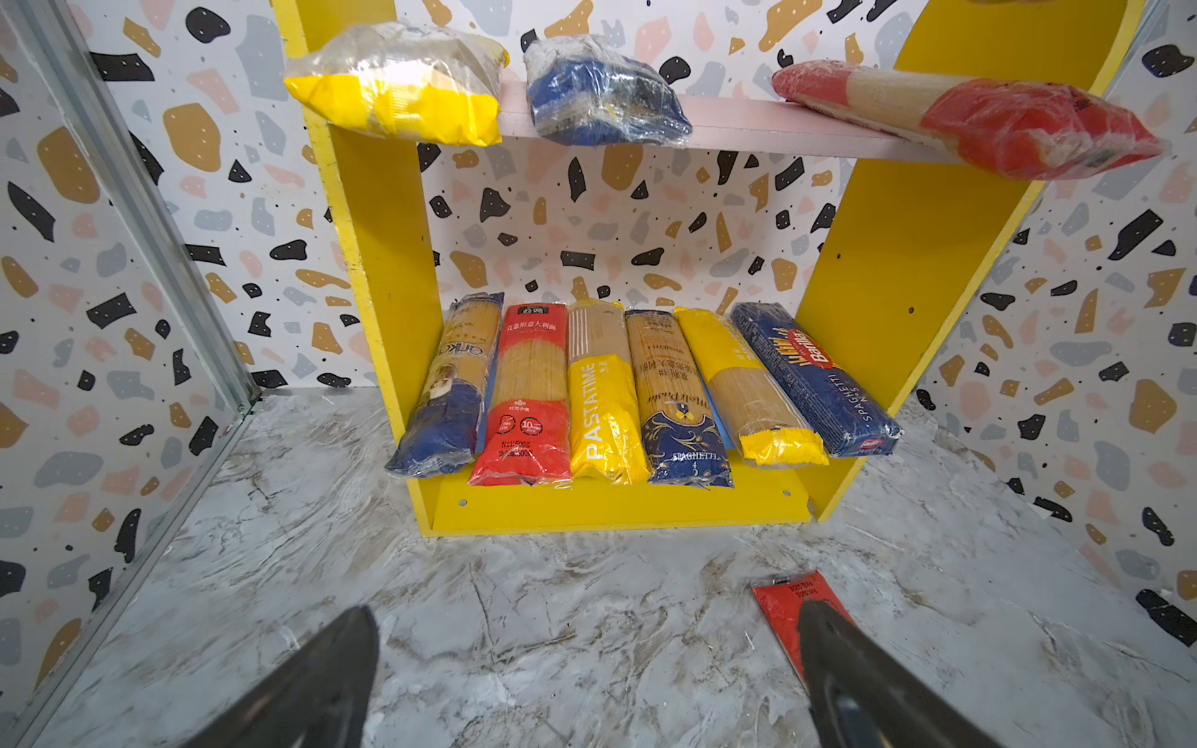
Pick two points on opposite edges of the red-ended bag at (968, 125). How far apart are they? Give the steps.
True size ≈ 4.8 cm
Endpoints: (965, 160), (973, 79)
Size in pixels = √((973 − 965)² + (160 − 79)²) = 81 px
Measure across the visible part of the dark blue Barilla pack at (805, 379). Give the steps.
True size ≈ 26.5 cm
Endpoints: (733, 307), (880, 455)
Size in pixels = √((880 − 733)² + (455 − 307)²) = 209 px
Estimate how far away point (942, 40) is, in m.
0.38
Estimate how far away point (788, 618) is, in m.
0.43
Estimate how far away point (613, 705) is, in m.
0.38
